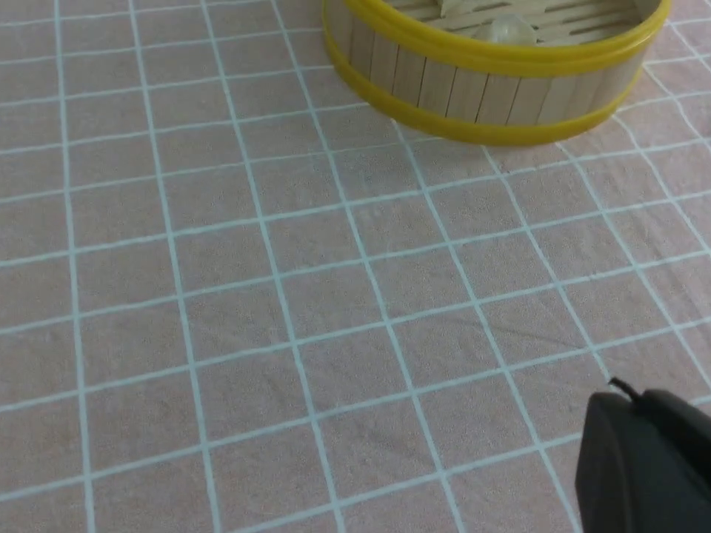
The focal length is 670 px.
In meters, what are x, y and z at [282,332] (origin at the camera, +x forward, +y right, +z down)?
(0.326, -0.036, 0.032)

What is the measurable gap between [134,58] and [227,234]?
15.7cm

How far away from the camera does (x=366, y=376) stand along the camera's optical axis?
31.6 cm

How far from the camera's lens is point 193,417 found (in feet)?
0.980

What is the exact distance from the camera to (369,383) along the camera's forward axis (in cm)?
31.4

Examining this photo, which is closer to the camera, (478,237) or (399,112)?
(478,237)

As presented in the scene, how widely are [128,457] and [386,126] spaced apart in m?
0.242

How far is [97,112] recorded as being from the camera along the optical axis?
0.405 m

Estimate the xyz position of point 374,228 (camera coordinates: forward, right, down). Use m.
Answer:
(0.368, 0.010, -0.021)

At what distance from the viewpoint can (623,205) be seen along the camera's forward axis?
39.1cm

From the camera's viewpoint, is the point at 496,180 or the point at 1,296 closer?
the point at 1,296

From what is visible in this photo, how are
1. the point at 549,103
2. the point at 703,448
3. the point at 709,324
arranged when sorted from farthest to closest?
the point at 549,103
the point at 709,324
the point at 703,448

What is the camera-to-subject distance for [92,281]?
0.336 meters

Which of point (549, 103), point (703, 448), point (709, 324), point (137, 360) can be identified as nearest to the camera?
point (703, 448)

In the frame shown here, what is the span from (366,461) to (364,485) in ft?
0.035

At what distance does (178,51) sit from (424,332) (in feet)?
0.835

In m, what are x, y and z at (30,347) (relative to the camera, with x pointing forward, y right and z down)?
(0.313, -0.150, 0.038)

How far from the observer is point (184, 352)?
0.317 metres

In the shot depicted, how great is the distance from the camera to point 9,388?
0.301m

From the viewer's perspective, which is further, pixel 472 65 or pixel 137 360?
pixel 472 65

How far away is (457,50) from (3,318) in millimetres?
267

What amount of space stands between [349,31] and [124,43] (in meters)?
0.149

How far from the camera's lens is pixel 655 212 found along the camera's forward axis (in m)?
0.390
